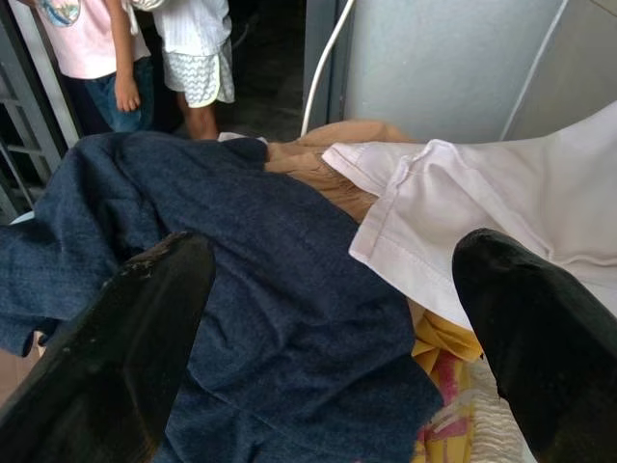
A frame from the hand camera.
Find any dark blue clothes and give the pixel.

[241, 288]

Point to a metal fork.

I don't see a metal fork.

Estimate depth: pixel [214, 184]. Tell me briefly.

About 8.2 inches from the camera.

